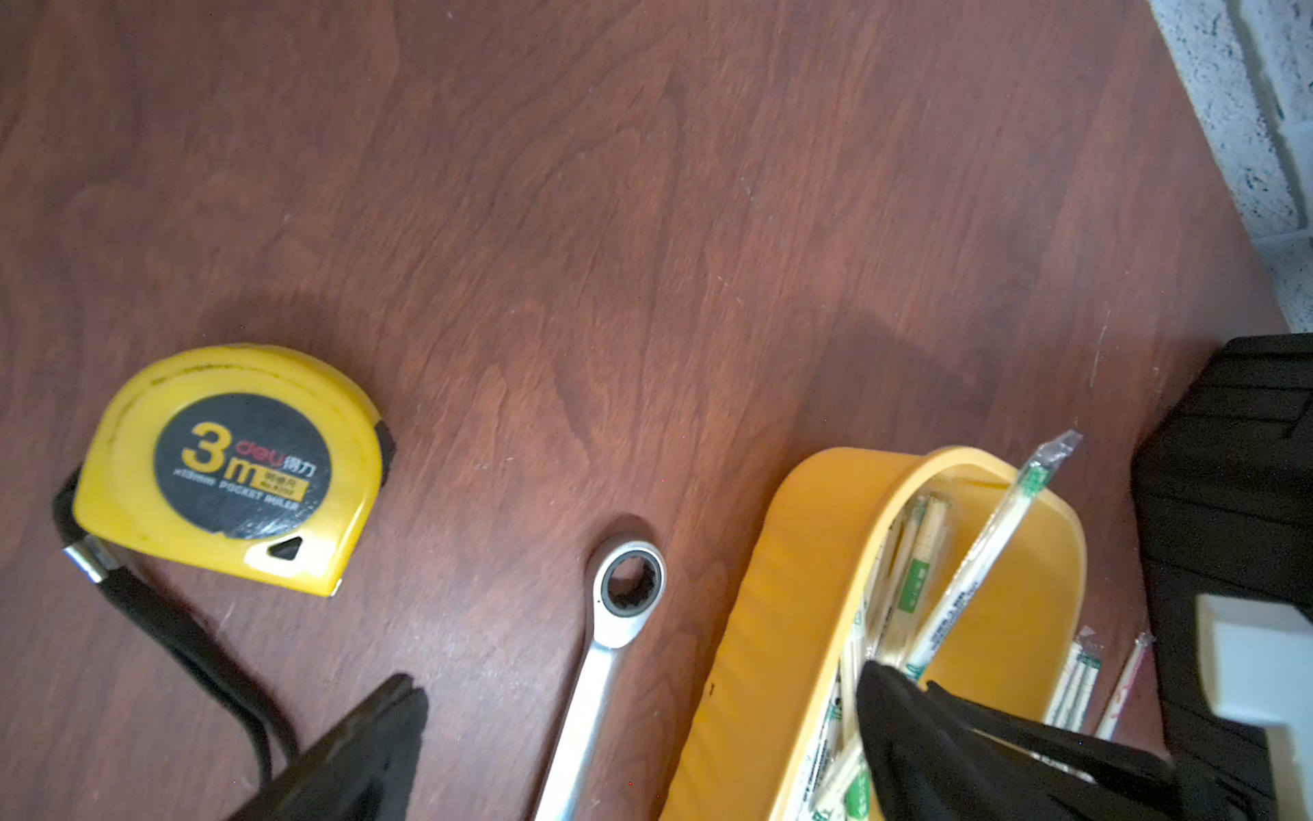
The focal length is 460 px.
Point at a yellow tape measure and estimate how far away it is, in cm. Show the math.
Pixel: (239, 457)
Edges: (206, 567), (270, 346)
Span in pixels = √((270 - 206)² + (567 - 346)²) = 230 px
Physical span ≈ 5.4 cm
Distance from the camera = focal length × physical span / span in pixels = 460 × 5.4 / 230 = 10.8 cm
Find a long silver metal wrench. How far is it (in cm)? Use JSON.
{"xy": [617, 614], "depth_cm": 17.9}
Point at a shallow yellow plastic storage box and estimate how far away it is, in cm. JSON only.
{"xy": [836, 503], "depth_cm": 18.2}
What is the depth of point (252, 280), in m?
0.128
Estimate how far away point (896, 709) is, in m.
0.081
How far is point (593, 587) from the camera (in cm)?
17.5
